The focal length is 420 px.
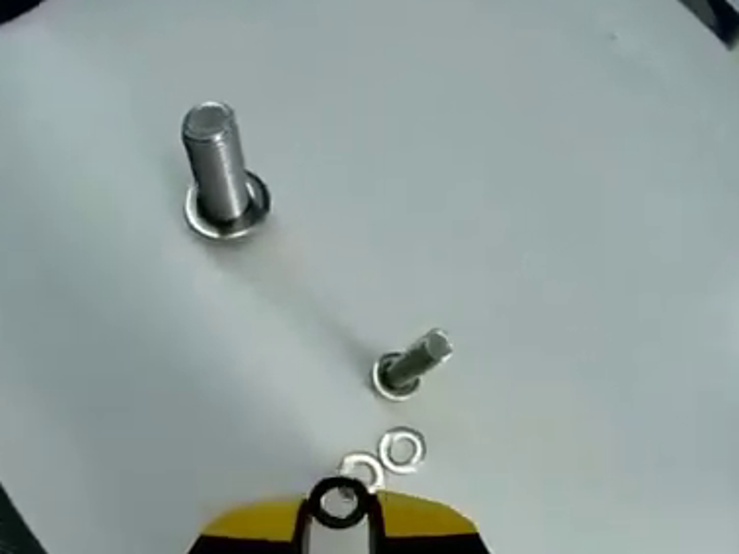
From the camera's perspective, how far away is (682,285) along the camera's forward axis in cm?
22.4

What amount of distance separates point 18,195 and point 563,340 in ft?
0.988

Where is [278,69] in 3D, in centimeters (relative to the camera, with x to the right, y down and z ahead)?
(-5.2, -12.7, 22.6)

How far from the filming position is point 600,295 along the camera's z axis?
204mm

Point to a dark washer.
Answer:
[339, 503]

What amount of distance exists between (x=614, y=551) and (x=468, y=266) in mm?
170

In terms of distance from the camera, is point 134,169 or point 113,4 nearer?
point 134,169

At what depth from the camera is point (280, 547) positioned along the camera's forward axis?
0.071m

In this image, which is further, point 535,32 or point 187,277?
point 535,32

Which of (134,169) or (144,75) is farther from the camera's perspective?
(144,75)

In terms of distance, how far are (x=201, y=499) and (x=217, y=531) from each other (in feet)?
0.245

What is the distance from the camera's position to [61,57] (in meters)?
0.213

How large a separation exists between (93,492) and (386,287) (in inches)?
6.13

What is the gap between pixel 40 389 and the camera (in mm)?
136

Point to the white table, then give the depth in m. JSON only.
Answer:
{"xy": [547, 138], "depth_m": 0.242}

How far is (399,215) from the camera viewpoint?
0.650 feet

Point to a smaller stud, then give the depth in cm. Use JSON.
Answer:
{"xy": [409, 362], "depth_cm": 13.1}

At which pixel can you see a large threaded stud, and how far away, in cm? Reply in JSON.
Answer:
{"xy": [223, 164], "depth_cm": 13.3}

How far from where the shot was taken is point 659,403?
0.616 feet

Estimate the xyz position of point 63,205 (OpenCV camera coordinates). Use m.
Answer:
(-0.156, -0.041, 0.171)

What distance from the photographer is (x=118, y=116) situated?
0.197 m
